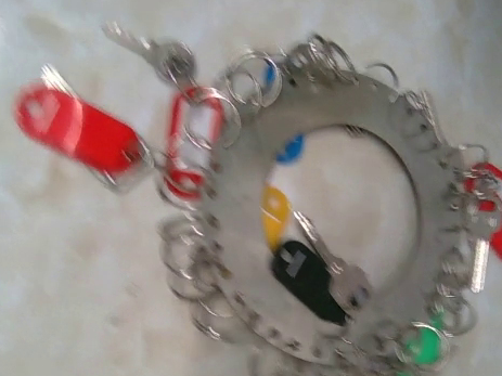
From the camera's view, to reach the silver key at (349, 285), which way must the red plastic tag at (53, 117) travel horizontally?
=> Right
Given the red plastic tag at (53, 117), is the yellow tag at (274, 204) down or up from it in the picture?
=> Down
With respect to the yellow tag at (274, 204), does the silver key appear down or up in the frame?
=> Down
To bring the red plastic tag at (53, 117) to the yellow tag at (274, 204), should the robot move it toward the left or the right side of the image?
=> Right
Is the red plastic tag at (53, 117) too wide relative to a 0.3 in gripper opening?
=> Yes
